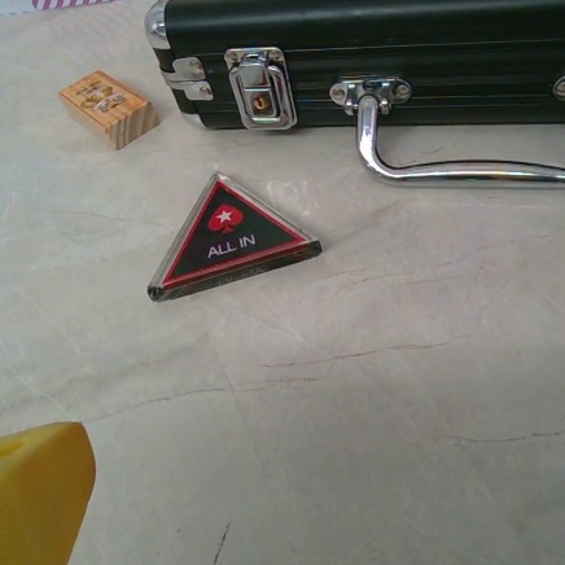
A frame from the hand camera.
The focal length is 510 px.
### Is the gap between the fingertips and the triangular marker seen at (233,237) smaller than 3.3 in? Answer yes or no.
No.

